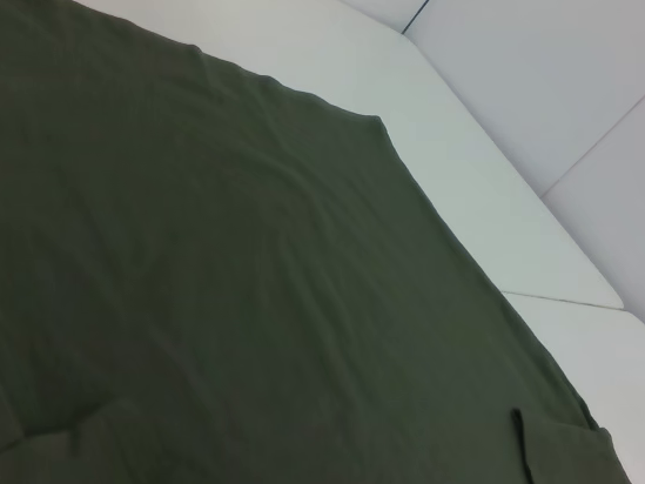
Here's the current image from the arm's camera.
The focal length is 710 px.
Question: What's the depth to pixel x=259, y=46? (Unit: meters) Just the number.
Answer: 0.77

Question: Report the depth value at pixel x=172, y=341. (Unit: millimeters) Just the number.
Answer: 367

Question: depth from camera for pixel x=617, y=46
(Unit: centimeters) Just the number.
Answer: 97

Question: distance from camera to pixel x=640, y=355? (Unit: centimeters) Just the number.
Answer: 81

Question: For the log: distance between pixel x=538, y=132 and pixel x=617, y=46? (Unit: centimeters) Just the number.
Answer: 15

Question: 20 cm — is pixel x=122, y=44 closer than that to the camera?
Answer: No.

